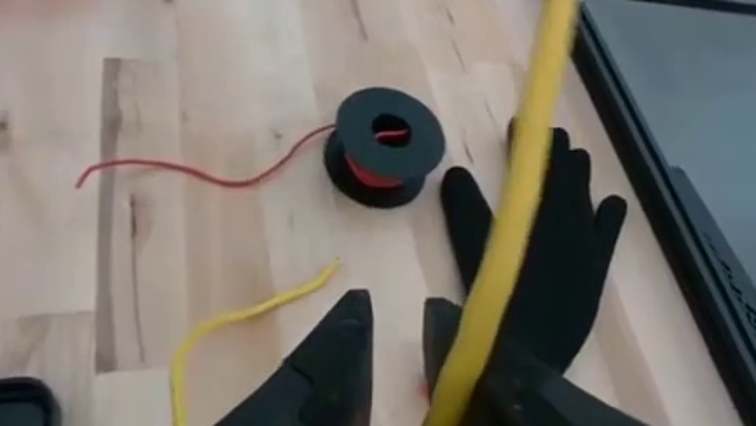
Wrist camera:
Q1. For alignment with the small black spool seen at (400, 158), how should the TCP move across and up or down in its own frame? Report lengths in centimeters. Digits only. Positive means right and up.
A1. 2.0, -2.4

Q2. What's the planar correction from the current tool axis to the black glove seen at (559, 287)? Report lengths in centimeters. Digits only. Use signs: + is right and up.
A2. 11.4, -9.7

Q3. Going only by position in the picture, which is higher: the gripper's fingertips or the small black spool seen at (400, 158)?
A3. the small black spool seen at (400, 158)

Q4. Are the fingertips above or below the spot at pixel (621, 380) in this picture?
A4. above

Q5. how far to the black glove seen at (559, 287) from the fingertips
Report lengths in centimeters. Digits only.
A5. 25.2

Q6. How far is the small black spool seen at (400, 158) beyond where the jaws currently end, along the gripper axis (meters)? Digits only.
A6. 0.222

